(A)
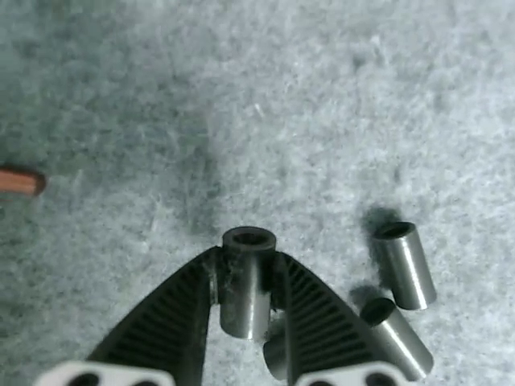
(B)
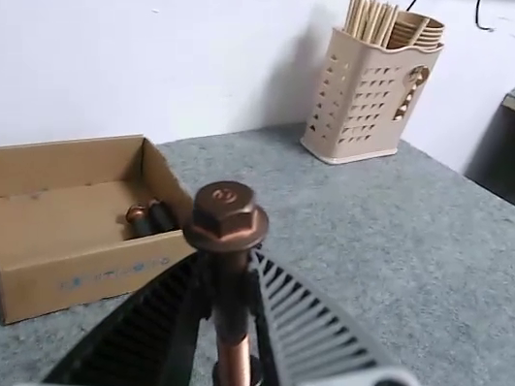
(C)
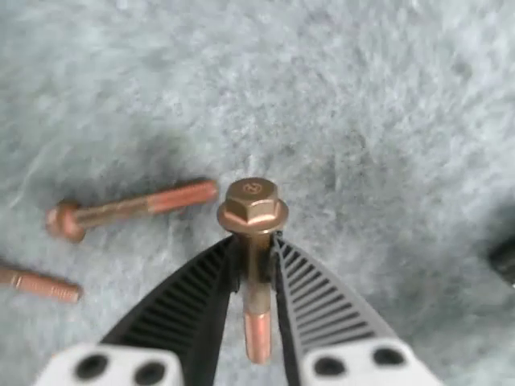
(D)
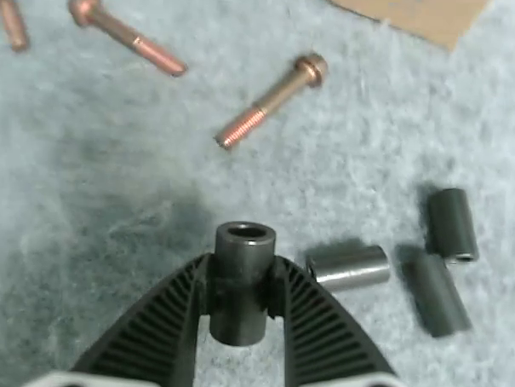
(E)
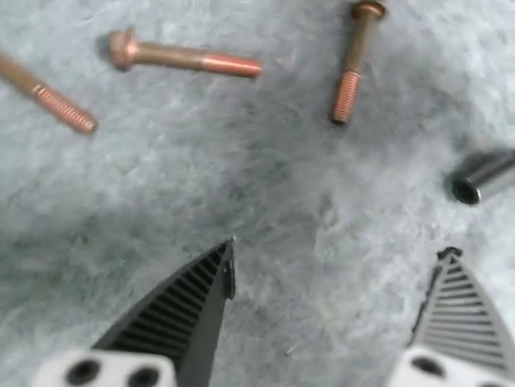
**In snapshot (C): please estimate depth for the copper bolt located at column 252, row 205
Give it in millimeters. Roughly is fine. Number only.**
106

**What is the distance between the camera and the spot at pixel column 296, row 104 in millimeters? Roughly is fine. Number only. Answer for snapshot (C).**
151

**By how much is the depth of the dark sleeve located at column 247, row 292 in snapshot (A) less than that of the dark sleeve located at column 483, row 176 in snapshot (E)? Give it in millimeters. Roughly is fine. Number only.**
78

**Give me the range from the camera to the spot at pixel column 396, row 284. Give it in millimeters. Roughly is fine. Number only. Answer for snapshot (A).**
153

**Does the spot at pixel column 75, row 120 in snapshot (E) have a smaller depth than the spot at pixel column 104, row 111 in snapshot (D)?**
yep

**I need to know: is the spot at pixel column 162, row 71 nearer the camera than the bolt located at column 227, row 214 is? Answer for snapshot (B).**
nope

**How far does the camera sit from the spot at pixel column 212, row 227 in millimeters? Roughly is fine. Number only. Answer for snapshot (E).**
180

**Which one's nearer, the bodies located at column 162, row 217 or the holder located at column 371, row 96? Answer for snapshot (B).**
bodies

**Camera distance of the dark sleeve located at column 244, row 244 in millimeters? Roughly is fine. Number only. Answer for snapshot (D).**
112

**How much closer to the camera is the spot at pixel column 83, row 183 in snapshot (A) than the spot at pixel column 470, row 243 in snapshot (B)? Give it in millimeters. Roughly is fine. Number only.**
336

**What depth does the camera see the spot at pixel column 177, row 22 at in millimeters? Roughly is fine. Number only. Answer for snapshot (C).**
143

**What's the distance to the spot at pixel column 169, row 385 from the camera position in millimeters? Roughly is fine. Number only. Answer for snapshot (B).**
83

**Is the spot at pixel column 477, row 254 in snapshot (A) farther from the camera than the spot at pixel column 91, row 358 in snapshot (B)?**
yep

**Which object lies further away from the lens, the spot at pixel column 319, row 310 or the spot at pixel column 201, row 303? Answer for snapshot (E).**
spot at pixel column 319, row 310

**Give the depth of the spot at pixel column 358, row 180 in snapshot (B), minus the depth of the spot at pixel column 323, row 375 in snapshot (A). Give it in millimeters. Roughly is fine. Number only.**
489

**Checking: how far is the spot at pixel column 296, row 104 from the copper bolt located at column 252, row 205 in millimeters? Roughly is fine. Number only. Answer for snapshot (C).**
64

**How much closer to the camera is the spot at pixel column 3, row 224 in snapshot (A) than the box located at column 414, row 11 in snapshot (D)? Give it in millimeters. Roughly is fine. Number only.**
60

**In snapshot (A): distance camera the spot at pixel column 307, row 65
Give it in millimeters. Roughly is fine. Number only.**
148

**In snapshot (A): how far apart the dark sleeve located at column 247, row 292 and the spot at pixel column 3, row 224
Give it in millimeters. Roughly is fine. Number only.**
129

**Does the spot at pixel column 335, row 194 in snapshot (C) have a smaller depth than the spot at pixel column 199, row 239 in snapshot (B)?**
nope

